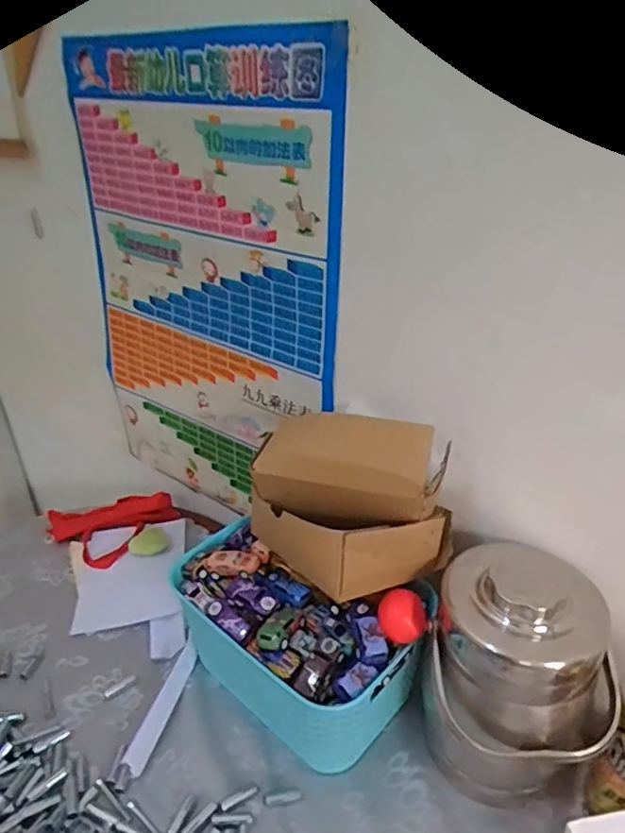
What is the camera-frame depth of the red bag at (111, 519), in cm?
92.8
